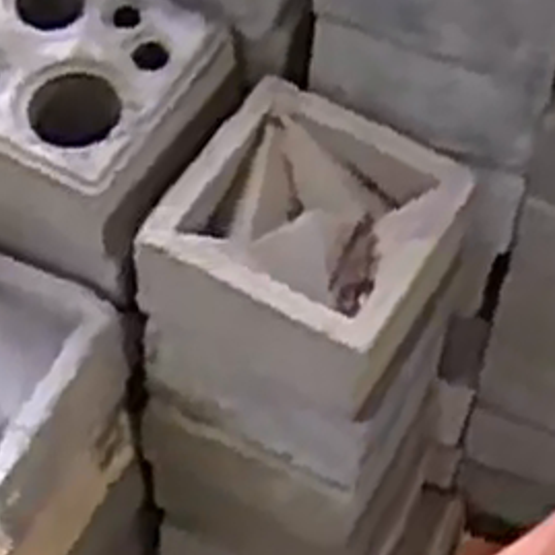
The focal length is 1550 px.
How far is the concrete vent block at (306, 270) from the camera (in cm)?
127.2
